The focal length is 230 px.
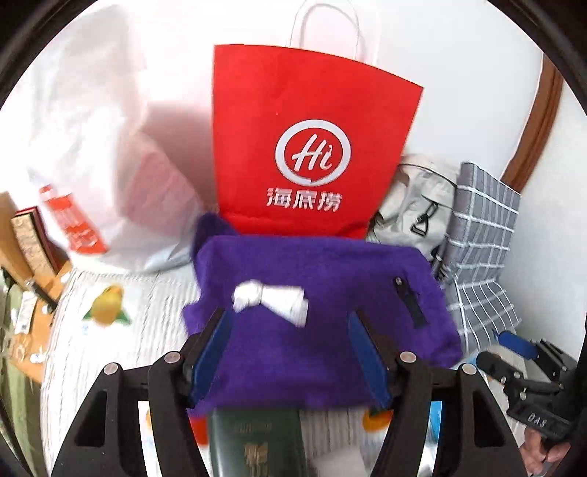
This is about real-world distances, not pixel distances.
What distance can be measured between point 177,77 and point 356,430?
515mm

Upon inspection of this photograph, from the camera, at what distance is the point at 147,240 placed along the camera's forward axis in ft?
0.722

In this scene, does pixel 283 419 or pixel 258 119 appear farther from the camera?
pixel 258 119

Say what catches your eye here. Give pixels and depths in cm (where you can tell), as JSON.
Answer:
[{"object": "white plastic bag", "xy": [84, 128]}, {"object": "folded purple fleece garment", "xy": [323, 290], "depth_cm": 30.2}, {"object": "small white knotted cloth", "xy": [272, 299], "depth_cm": 27.2}, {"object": "red paper bag", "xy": [312, 147], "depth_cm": 22.7}, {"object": "dark green booklet", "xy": [257, 440], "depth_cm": 13.3}]

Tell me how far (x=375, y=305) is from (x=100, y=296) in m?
0.398

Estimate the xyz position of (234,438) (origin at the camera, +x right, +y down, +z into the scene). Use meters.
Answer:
(-0.044, 0.146, 0.131)

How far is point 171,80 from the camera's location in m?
0.219

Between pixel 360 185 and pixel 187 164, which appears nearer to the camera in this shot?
pixel 360 185

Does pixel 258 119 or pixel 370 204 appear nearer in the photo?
pixel 258 119

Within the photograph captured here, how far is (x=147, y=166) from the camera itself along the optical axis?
0.592 ft

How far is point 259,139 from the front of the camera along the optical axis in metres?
0.218

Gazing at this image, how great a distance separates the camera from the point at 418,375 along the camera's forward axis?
0.061 metres

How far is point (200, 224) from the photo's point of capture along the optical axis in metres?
0.287

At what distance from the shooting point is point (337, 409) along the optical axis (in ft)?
0.683

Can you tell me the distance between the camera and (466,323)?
0.846 ft

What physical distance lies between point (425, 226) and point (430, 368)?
1.074ft

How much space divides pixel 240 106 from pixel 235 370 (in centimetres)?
27.0

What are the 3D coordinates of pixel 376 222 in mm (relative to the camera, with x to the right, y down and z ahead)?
(159, -60, 389)
